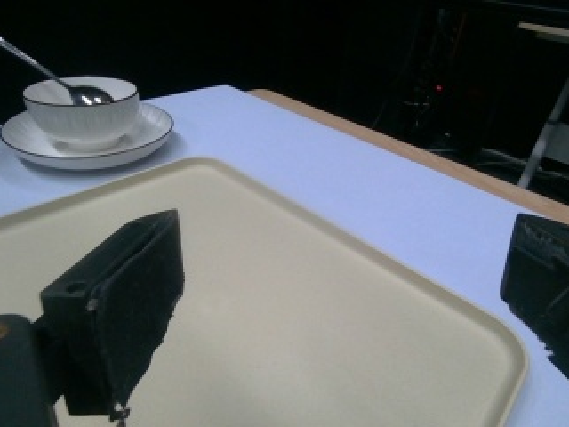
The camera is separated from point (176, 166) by 0.440 m.
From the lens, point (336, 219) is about 0.389 m away.
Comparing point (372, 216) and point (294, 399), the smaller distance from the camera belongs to point (294, 399).
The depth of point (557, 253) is 0.068 m.
